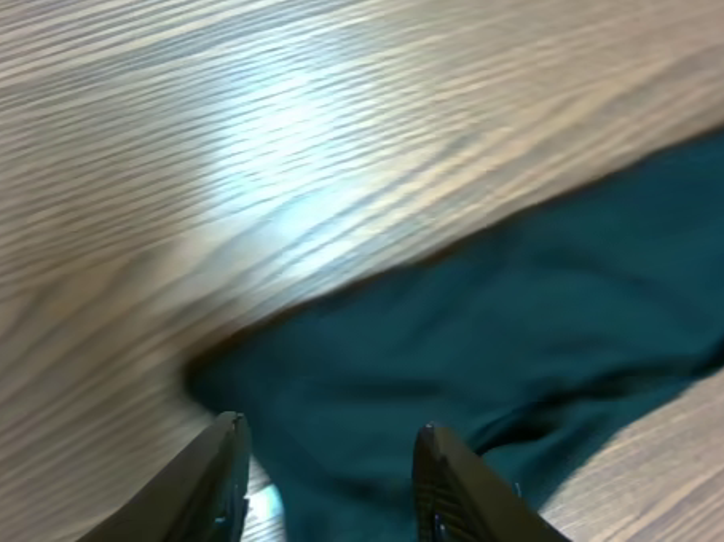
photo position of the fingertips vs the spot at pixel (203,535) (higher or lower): higher
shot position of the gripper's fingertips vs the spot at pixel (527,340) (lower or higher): lower
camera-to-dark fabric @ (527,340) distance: 31 cm
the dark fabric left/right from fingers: right by 12 cm
